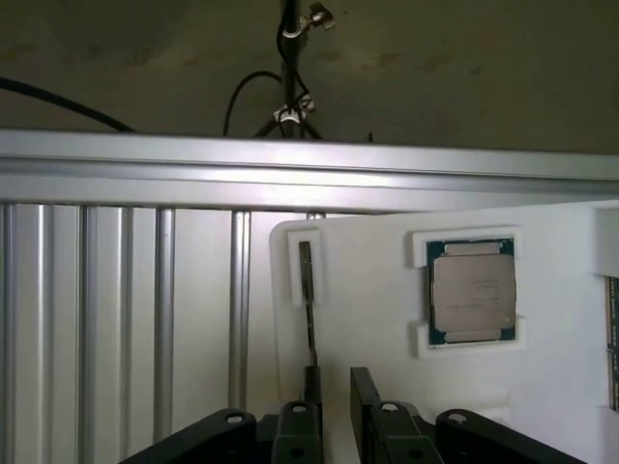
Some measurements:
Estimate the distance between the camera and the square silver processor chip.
7.3 in
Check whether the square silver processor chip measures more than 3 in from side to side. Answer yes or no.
no
